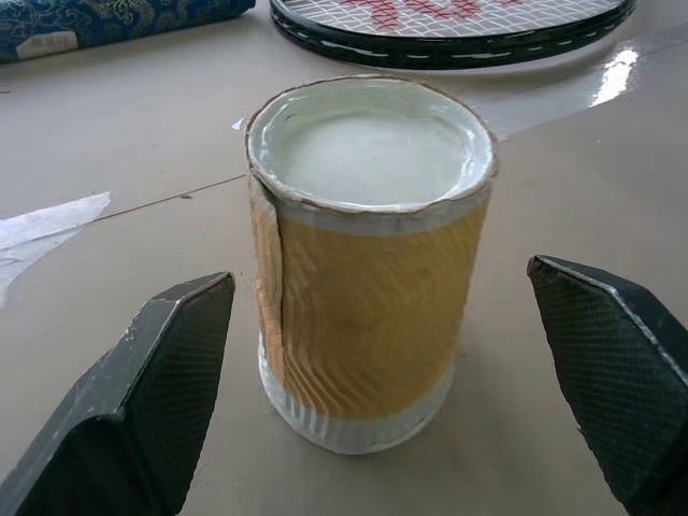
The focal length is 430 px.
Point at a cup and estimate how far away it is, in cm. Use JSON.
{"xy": [366, 290], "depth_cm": 8.3}
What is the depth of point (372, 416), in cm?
11.0
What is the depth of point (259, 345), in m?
0.13
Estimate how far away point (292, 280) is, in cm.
8.7
